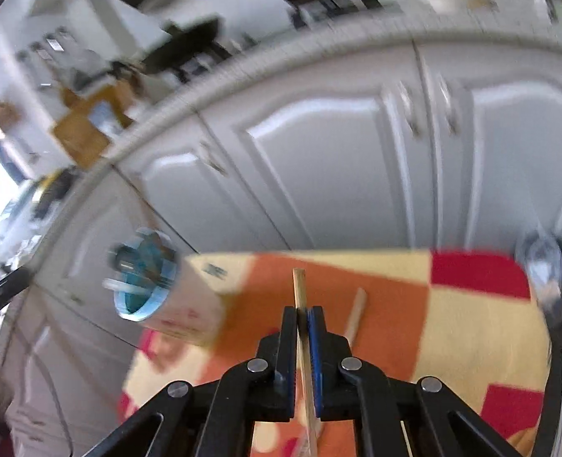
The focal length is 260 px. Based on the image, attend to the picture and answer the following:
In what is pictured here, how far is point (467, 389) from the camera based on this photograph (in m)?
0.16

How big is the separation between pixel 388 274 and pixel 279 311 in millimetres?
147

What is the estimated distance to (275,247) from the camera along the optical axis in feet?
2.79

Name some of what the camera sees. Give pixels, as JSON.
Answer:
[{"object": "cup", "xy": [157, 291]}]

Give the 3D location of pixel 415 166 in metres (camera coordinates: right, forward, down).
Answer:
(0.267, 0.454, -0.130)

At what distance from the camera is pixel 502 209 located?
0.43 m

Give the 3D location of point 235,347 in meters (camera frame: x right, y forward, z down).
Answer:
(-0.063, 0.314, 0.158)

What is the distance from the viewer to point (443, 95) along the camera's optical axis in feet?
1.05

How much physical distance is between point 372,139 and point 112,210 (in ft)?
2.63

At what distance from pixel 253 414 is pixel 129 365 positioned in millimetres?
942

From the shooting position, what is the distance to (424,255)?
0.28 m

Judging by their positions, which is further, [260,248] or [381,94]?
[260,248]

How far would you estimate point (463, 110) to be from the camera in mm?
326

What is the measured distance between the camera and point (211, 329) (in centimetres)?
33.9

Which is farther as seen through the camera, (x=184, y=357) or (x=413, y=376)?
(x=184, y=357)

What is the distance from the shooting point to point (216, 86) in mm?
419

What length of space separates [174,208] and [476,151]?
87.7cm

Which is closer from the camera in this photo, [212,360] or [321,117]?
[212,360]
